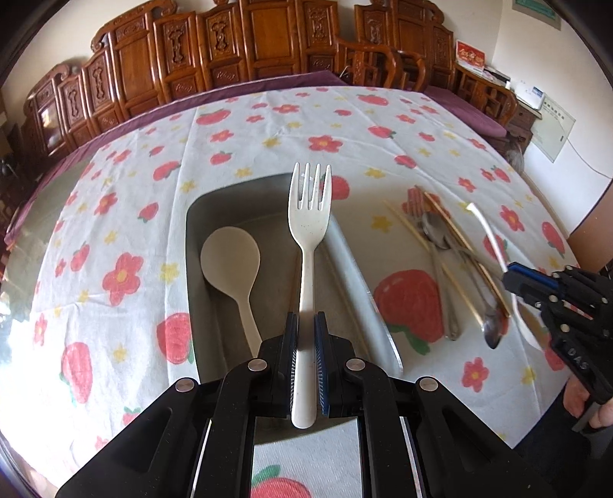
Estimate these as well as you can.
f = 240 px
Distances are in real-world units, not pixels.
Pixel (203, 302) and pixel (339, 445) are 16 centimeters apart.
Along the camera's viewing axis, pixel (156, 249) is 24 centimeters out.
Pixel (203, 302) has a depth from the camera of 17 centimeters.
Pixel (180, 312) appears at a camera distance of 20 centimeters.
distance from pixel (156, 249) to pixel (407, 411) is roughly 28 centimeters
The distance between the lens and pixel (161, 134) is 40 centimeters.
